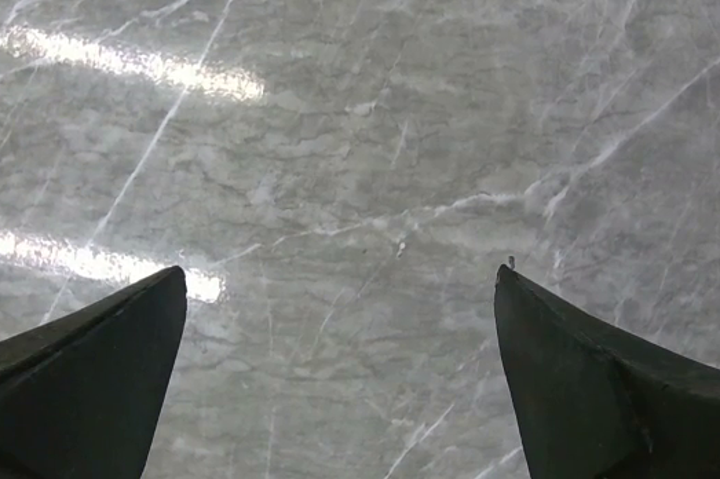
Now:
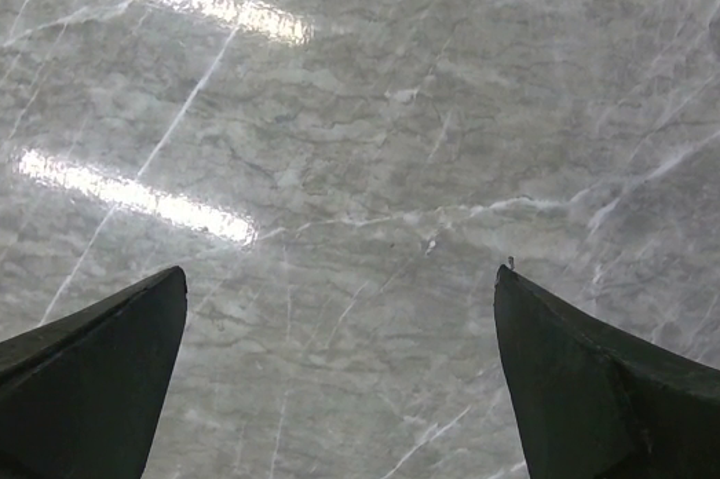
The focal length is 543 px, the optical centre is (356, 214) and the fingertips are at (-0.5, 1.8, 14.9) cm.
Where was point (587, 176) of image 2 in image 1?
[537, 169]
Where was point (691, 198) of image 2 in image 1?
[632, 181]
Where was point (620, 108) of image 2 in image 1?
[558, 104]
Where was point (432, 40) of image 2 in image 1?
[384, 57]
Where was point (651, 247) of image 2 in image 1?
[602, 229]
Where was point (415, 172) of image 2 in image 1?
[379, 179]
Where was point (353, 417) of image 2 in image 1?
[342, 427]
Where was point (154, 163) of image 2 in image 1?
[129, 192]
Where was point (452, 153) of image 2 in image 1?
[412, 158]
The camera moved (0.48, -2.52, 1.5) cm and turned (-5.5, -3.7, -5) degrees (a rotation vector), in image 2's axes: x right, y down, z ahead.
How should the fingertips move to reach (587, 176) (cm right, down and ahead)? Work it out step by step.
In image 1: (537, 169)
Lens distortion: small
Without the rotation = (537, 169) rotated by (5.5, 3.7, 5) degrees = (585, 132)
Parallax in y = 132 - 176 = -44 px
Pixels from centre = 132 - 214 = -82 px
Depth = (focal length * move down - pixels from centre * move ahead) / parallax = (543 * (-2.52) - (-82) * 1.5) / (-44) = (-1368.36 - (-123)) / (-44) = -1245.36 / (-44) = 28.3 cm
Right of the camera = (x - centre x) * depth / focal length = (587 - 356) * 28.3 / 543 = 12.0 cm
Down from the camera = (y - centre y) * depth / focal length = (176 - 214) * 28.3 / 543 = -2.0 cm
Offset = (right, down, depth) - fingertips = (12.0, -2.0, 28.3) - (-0.5, 1.8, 14.9) = (12.5, -3.8, 13.4) cm
Between the fingers? no
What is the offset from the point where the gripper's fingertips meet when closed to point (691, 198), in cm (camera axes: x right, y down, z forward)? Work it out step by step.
In image 1: (632, 181)
Lens distortion: small
Without the rotation = (632, 181) rotated by (5.5, 3.7, 5) degrees = (685, 153)
Parallax in y = 153 - 198 = -45 px
Pixels from centre = 153 - 214 = -61 px
Depth = (focal length * move down - pixels from centre * move ahead) / parallax = (543 * (-2.52) - (-61) * 1.5) / (-45) = (-1368.36 - (-91.5)) / (-45) = -1276.86 / (-45) = 28.4 cm
Right of the camera: about 17.8 cm
Down from the camera: about -0.8 cm
Offset = (right, down, depth) - fingertips = (17.8, -0.8, 28.4) - (-0.5, 1.8, 14.9) = (18.3, -2.6, 13.5) cm
Between the fingers? no
